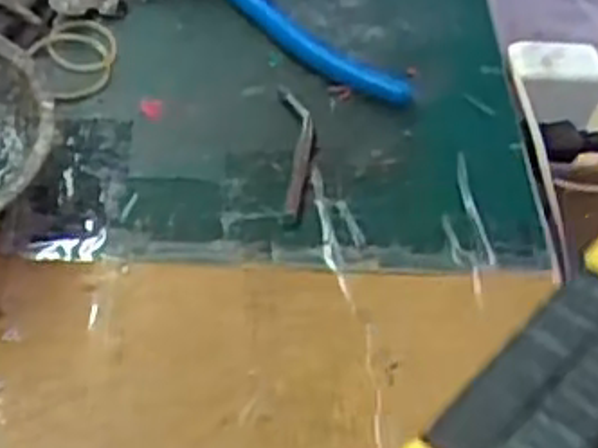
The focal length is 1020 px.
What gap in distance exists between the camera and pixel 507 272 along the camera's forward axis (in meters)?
0.370

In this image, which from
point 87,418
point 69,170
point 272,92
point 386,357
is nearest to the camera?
point 87,418

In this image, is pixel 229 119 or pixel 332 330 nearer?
pixel 332 330

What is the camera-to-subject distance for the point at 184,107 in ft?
1.360

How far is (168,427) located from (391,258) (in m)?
0.107

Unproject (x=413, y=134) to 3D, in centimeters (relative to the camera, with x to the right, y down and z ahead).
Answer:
(4.5, -3.6, 41.5)

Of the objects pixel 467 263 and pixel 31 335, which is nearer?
pixel 31 335

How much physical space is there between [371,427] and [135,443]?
2.89 inches

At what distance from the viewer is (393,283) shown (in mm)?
360

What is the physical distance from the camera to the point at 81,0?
43.8 centimetres

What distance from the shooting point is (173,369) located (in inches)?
12.83

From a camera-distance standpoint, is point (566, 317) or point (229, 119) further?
point (229, 119)

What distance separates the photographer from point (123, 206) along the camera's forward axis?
373 millimetres

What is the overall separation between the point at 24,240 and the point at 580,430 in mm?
239

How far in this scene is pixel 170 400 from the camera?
318 mm

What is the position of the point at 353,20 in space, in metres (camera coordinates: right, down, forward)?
(0.023, -0.089, 0.456)

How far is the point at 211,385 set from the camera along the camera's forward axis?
32.4cm

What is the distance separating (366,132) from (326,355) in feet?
0.361

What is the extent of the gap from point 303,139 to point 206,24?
80mm

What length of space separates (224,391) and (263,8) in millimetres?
188

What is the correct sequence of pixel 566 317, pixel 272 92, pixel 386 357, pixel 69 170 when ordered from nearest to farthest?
pixel 566 317
pixel 386 357
pixel 69 170
pixel 272 92

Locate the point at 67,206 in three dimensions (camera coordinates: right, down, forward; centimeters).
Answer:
(-8.6, -0.7, 37.0)

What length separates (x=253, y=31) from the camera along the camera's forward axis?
44.3 cm
